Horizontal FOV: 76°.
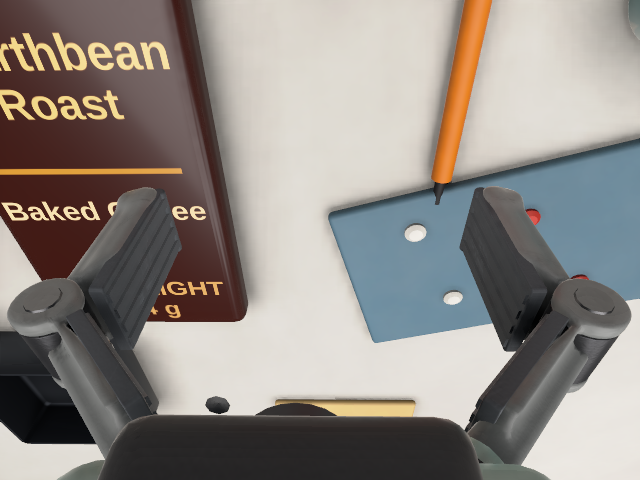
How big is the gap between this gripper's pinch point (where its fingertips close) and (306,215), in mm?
176

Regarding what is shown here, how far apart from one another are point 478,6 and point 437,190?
113mm

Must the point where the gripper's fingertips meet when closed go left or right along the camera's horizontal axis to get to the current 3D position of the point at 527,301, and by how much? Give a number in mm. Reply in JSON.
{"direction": "right", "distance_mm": 49}

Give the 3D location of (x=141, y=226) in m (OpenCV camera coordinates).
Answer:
(-0.050, -0.004, 0.115)

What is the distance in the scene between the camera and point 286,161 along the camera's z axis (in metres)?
0.282

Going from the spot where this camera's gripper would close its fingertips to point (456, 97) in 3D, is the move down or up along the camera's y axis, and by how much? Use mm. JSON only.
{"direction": "up", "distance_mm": 75}

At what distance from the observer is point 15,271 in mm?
354

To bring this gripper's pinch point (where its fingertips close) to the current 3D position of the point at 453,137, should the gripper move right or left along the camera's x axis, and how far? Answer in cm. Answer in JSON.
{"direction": "right", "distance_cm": 8.3}

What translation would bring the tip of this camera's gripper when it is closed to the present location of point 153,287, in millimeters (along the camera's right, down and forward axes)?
(-49, 22, -14)

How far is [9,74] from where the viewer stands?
0.720ft

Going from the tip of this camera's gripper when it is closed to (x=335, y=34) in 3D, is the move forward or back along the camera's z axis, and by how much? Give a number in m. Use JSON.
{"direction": "forward", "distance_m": 0.094}

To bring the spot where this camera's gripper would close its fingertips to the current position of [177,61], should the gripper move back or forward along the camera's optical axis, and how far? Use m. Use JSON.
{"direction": "forward", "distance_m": 0.078}

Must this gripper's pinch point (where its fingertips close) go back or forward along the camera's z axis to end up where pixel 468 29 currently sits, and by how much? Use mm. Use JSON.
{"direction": "forward", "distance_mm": 80}

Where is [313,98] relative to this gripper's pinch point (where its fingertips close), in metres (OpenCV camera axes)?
(-0.004, -0.080, 0.118)

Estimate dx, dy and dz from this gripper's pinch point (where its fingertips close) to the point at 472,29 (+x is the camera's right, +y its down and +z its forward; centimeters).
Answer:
(8.0, -10.3, 7.9)

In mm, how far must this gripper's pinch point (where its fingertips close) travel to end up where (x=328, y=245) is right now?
195

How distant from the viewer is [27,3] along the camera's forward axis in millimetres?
198

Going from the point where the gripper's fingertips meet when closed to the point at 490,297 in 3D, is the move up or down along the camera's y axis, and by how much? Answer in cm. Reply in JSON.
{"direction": "down", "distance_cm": 2.4}
